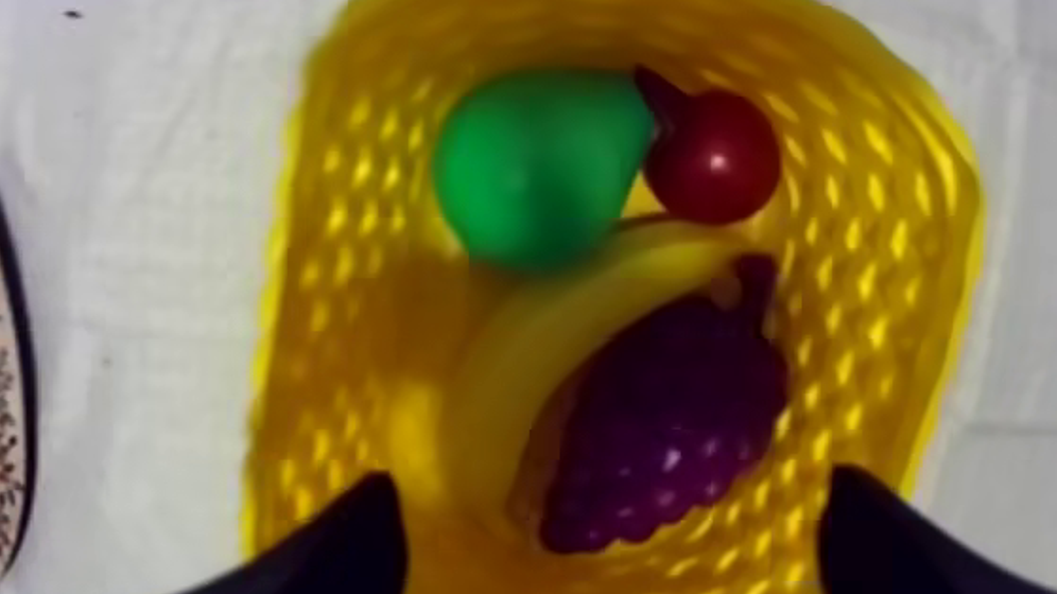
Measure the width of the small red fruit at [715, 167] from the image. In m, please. 0.040 m or so.
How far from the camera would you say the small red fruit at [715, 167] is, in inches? Approximately 9.0 in.
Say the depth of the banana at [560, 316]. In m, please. That's 0.238 m.
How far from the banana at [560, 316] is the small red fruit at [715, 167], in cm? roughly 6.9 cm
